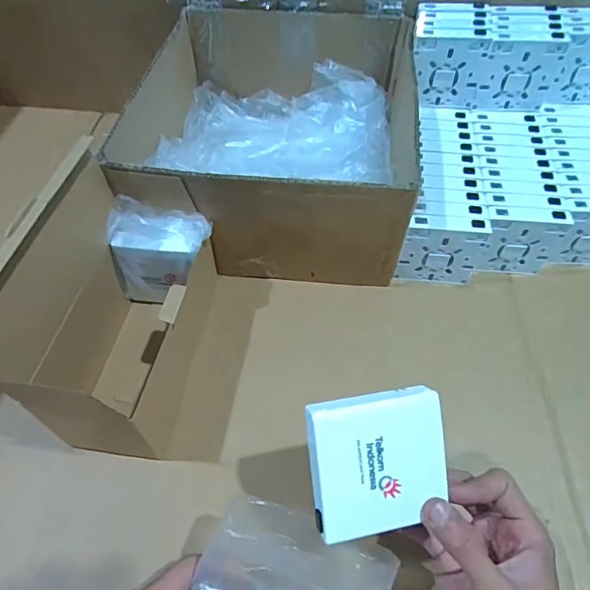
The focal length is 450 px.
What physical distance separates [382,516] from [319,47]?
57.4 cm

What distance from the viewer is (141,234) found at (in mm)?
438

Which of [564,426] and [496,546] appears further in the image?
[564,426]

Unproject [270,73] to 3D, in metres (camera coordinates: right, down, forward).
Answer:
(-0.035, -0.316, 0.639)

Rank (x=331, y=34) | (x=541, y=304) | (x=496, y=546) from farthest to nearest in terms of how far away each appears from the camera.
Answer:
(x=331, y=34), (x=541, y=304), (x=496, y=546)

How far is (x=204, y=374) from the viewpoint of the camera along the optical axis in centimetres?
45.3

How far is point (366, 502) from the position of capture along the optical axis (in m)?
0.281

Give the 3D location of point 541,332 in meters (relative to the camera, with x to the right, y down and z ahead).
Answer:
(0.266, 0.041, 0.487)

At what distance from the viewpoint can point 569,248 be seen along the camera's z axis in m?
0.529

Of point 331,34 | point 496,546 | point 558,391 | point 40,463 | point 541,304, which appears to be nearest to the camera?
point 496,546

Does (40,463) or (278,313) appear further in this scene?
(278,313)

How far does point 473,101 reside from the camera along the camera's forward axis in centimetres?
56.9

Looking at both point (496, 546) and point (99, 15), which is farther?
point (99, 15)

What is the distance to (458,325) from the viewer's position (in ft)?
1.642

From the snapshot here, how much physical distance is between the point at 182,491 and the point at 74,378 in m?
0.153

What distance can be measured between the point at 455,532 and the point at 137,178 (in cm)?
38.5

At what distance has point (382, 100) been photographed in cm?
61.1

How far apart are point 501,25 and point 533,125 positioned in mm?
123

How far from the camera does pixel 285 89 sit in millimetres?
651

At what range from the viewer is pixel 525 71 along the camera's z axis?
0.536 metres

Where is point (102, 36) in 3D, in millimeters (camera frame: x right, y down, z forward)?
(-288, -385, 663)

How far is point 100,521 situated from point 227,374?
0.550ft

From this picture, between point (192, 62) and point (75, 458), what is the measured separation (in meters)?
0.533
